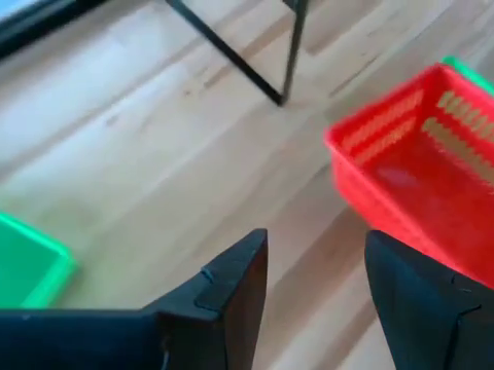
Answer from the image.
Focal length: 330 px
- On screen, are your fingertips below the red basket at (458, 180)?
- Yes
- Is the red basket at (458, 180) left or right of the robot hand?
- Right
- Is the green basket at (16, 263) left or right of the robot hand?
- Left
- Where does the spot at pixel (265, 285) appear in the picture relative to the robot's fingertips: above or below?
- Below
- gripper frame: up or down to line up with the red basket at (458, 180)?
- Down
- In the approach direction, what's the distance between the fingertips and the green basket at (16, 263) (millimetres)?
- ~129 millimetres
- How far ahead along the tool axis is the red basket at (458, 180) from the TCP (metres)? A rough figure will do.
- ~0.22 metres
